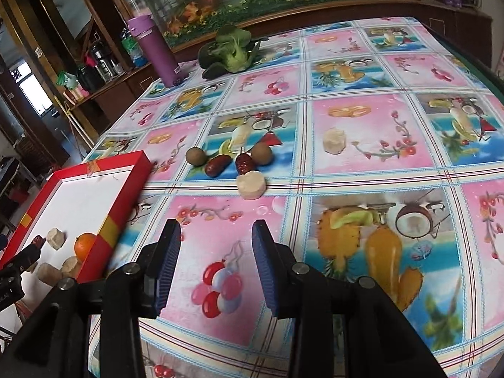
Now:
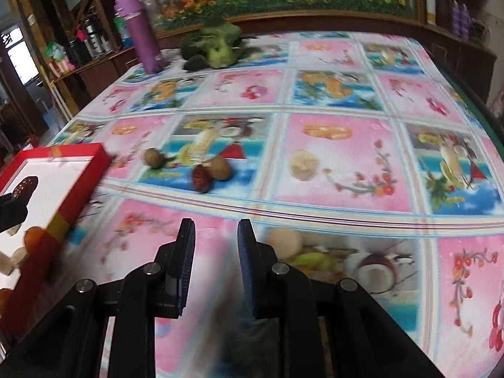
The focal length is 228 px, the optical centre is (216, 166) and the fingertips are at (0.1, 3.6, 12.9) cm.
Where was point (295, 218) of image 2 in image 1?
[336, 185]
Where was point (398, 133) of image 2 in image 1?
[411, 102]
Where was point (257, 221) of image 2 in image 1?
[303, 193]
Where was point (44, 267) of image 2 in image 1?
[99, 270]
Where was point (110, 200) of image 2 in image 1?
[159, 200]
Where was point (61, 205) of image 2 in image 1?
[110, 211]
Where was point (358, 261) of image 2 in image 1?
[396, 213]
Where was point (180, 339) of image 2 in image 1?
[250, 310]
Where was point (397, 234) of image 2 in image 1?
[425, 186]
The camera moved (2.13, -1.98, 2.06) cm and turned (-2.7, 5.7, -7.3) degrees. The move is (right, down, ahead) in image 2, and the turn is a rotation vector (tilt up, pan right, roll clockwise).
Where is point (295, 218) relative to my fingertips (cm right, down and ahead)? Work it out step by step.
Match in image 1: (336, 185)
Lens distortion: significant, but it mostly cancels in the depth
Corrected for the turn = (336, 185) rotated by (2.7, -5.7, 7.3) degrees = (306, 187)
Disparity in y = 187 − 218 = -31 px
Pixels from centre = 187 − 166 = 21 px
Depth = (focal length × move down − pixels from centre × move ahead) ÷ disparity = (228 × (-1.98) − 21 × 2.06) ÷ (-31) = (-451.44 − 43.26) ÷ (-31) = -494.7 ÷ (-31) = 16.0 cm
Right of the camera ≈ 5.9 cm
Down from the camera ≈ 3.9 cm
From the fingertips = (right, down, depth) − fingertips = (5.9, 3.9, 16.0) − (0.1, 3.6, 12.9) = (5.8, 0.3, 3.1) cm
If I closed now, would that point be between the fingertips? no
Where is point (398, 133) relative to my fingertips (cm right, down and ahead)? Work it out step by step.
Match in image 1: (411, 102)
Lens distortion: too large to triangulate
Depth by eye ≈ 19.0 cm
Right of the camera ≈ 20.3 cm
Down from the camera ≈ -3.7 cm
From the fingertips = (right, down, depth) − fingertips = (20.3, -3.7, 19.0) − (0.1, 3.6, 12.9) = (20.2, -7.3, 6.1) cm
If I closed now, would that point be between the fingertips? no
